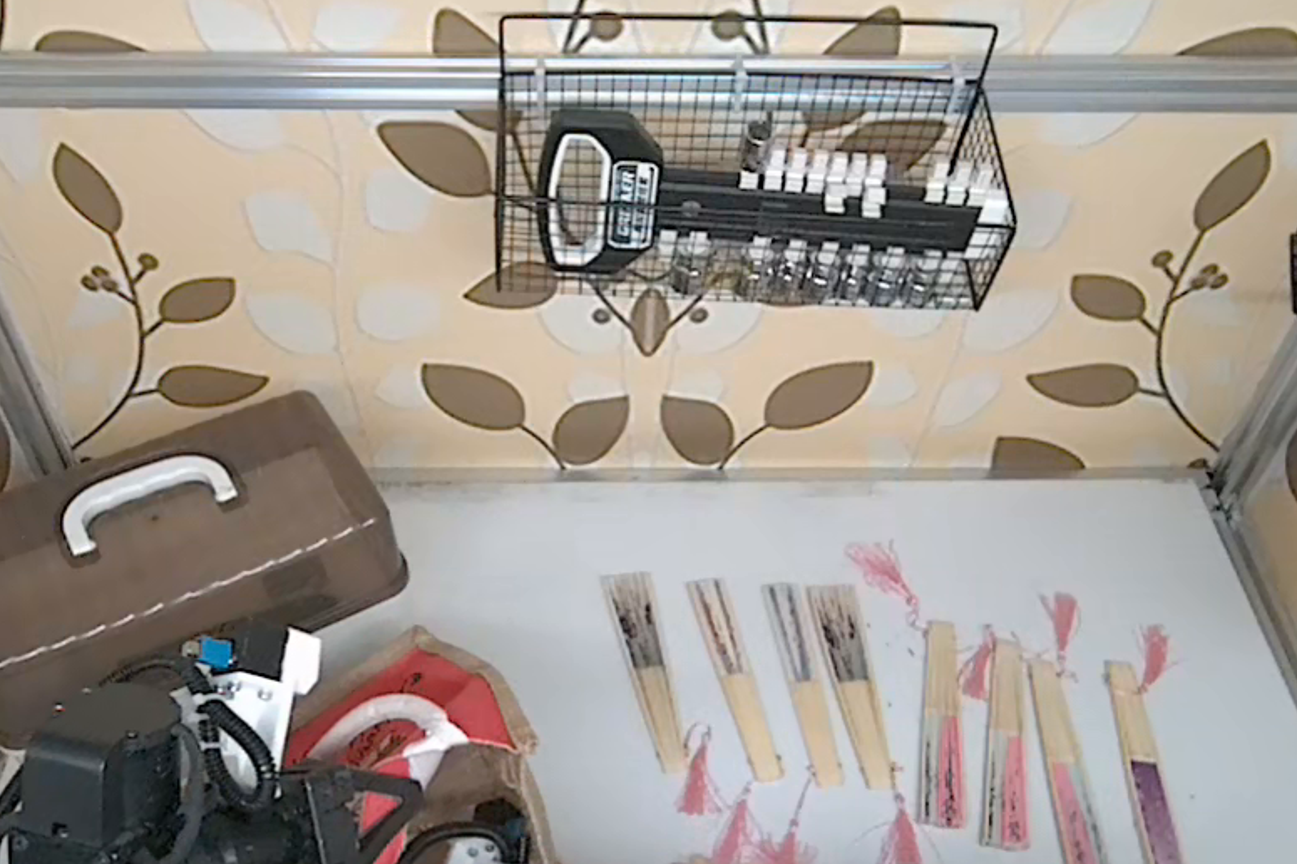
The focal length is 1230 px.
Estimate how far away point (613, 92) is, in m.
0.923
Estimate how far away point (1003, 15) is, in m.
0.900
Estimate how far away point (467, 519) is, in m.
1.252
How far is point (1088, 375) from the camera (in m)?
1.167
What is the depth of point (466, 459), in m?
1.257
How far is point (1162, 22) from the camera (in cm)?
90.8
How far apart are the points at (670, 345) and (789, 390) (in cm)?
12.7
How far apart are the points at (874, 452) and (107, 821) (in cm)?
91.2
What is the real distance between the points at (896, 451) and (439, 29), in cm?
59.8
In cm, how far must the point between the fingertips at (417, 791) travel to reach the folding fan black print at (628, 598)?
46.1
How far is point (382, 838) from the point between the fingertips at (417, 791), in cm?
4.0
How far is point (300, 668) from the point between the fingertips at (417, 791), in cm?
10.6
